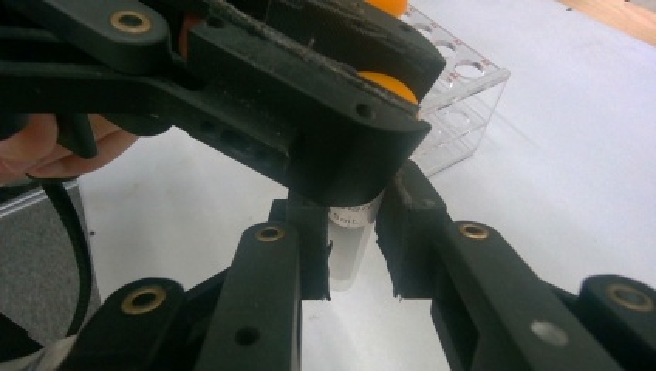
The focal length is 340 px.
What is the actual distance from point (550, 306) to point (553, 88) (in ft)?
0.961

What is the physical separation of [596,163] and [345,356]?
221 mm

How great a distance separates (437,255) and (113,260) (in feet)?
0.696

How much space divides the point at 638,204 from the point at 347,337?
0.209 m

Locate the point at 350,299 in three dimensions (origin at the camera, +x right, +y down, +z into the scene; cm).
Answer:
(1.3, 6.6, 19.5)

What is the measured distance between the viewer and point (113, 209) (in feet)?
0.781

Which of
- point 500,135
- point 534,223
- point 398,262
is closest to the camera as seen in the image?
point 398,262

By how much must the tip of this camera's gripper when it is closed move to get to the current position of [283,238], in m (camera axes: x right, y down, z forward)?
(-0.019, 0.006, -0.031)

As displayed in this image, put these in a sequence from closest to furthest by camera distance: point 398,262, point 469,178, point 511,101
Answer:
1. point 398,262
2. point 469,178
3. point 511,101

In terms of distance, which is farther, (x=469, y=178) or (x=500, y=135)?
(x=500, y=135)

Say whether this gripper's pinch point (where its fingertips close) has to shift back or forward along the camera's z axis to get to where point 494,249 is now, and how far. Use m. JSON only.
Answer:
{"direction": "back", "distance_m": 0.036}

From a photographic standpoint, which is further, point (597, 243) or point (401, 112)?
point (597, 243)

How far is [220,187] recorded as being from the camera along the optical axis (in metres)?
0.244

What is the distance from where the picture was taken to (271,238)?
8.2cm

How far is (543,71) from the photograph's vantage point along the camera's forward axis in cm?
29.9

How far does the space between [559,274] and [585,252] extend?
0.081 ft

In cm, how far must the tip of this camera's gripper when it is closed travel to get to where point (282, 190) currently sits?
13.5

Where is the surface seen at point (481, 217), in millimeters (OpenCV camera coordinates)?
(101, 21, 220)

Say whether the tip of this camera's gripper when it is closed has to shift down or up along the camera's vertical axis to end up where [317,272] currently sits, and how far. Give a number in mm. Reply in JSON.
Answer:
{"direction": "down", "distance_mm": 17}

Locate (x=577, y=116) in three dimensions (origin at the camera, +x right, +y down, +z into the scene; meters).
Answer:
(0.199, -0.055, 0.266)

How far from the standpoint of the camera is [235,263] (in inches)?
2.86

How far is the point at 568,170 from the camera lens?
0.237m

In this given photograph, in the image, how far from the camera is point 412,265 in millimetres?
91

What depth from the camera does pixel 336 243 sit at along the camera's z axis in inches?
4.76

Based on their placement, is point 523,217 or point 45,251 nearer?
point 523,217

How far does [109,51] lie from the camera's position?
60 mm

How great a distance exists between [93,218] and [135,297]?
0.211 metres
